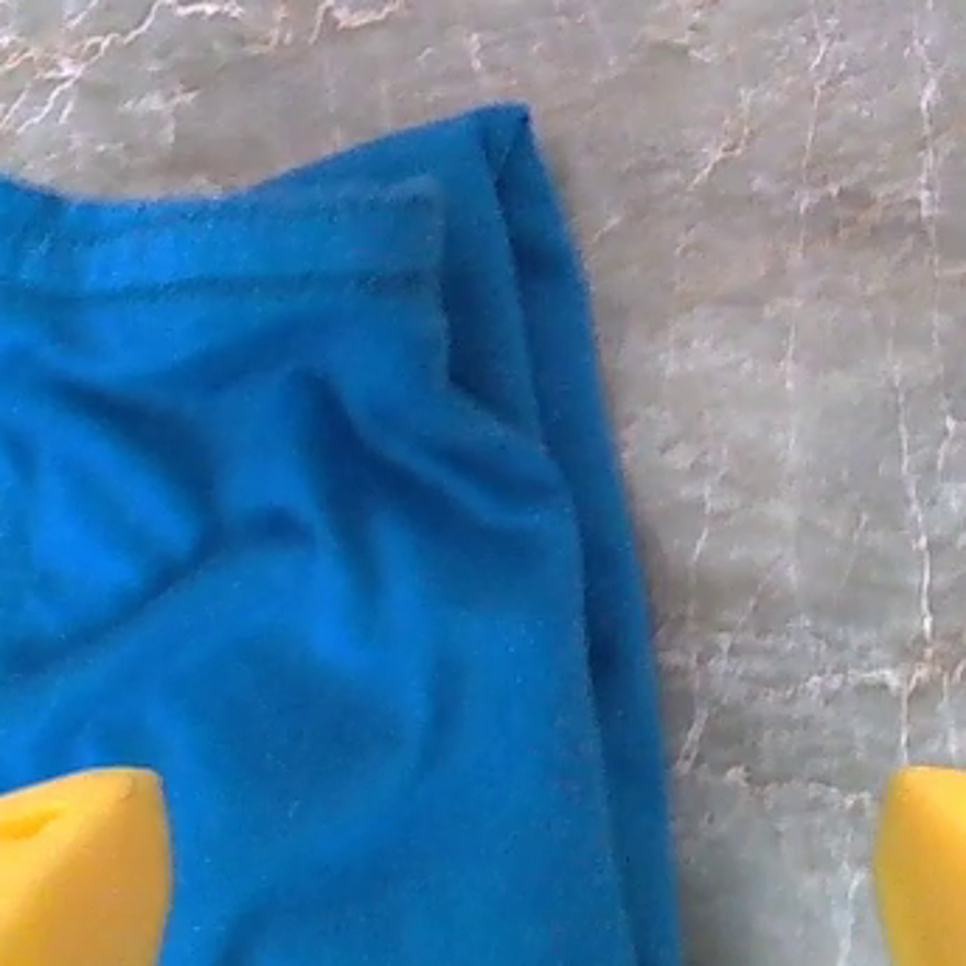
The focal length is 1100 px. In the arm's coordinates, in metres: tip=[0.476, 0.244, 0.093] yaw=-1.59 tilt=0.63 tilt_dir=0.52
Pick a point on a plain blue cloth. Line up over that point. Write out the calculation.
Plain blue cloth: at (228, 492)
Where the gripper would land: (695, 682)
Offset right in the picture ≈ -0.052 m
Offset up in the picture ≈ 0.028 m
Picture right, in the arm's axes = (cos(yaw), sin(yaw)) = (cos(-1.59), sin(-1.59)) = (-0.019, -1.000)
Picture up, in the arm's axes = (-sin(yaw), cos(yaw)) = (1.000, -0.019)
Move = offset right × picture right + offset up × picture up = -0.052 × (-0.019, -1.000) + 0.028 × (1.000, -0.019) = (0.029, 0.051) m
Goal = tip + move = (0.476, 0.244) + (0.029, 0.051) = (0.505, 0.295) m
Distance to move = √(0.029² + 0.051²) = 0.059 m
Lined up before the move (within 0.02 m)? 0.059 ≥ 0.02, so no
